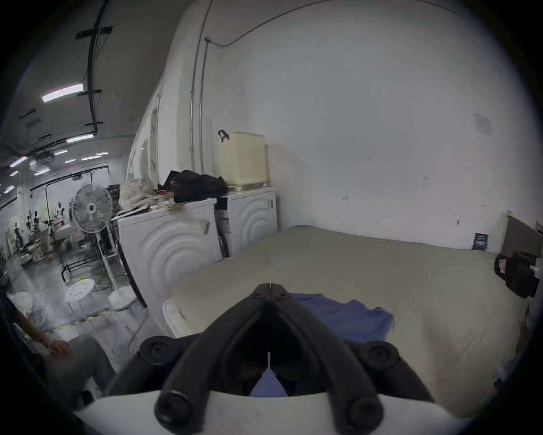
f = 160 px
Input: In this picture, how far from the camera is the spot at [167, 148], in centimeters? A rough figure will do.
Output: I'd estimate 159 cm.
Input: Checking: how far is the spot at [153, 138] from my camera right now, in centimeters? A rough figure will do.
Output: Close to 192 cm.
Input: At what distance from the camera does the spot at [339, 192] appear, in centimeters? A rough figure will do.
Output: It's about 121 cm away.
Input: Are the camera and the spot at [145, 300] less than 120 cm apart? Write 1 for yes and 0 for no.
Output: 1
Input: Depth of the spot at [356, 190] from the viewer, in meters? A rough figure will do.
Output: About 1.12 m from the camera.
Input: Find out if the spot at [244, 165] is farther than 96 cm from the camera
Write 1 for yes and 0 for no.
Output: 1
